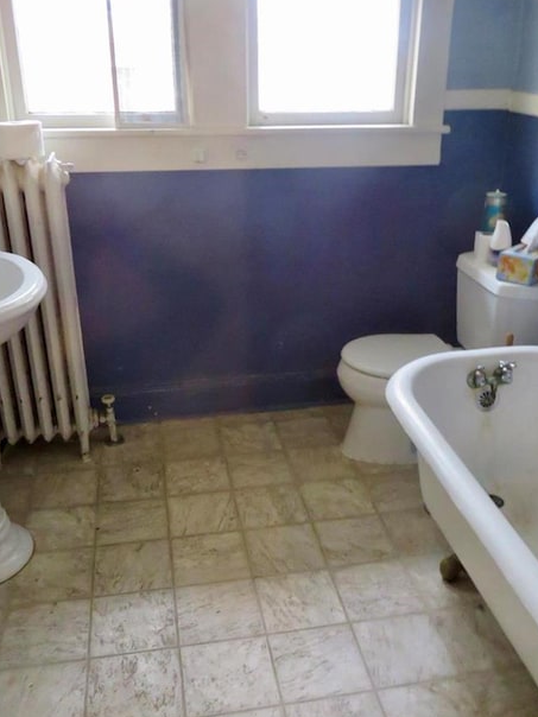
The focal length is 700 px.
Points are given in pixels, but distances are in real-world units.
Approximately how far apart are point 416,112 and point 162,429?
154 centimetres

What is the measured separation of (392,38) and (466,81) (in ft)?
1.01

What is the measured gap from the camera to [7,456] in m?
2.60

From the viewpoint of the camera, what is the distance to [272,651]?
175cm

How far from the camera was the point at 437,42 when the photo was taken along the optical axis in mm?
2504

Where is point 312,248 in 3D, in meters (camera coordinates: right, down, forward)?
(0.17, -0.42, 2.71)

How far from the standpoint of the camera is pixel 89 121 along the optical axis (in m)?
2.45

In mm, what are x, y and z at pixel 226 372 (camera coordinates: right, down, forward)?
(-172, 56, 2840)

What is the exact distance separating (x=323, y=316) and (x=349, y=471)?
0.67 m

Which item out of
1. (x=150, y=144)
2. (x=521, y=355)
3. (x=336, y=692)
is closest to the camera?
(x=336, y=692)

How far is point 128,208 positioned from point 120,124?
0.28 meters

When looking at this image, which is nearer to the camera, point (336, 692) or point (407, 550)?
point (336, 692)

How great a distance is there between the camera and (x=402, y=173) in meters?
2.66

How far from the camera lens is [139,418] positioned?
283 centimetres

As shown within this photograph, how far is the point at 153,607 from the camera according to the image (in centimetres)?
190

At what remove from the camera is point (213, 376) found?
112 inches

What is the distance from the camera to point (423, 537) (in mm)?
2156

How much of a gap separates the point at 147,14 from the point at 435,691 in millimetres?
2202

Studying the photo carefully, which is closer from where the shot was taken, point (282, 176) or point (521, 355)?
point (521, 355)

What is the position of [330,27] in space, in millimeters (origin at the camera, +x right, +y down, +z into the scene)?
(220, -1172, 2526)

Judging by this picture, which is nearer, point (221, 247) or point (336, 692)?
point (336, 692)

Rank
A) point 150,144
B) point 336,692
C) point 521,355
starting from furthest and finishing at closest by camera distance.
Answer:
point 150,144
point 521,355
point 336,692

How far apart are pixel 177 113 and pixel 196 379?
999mm
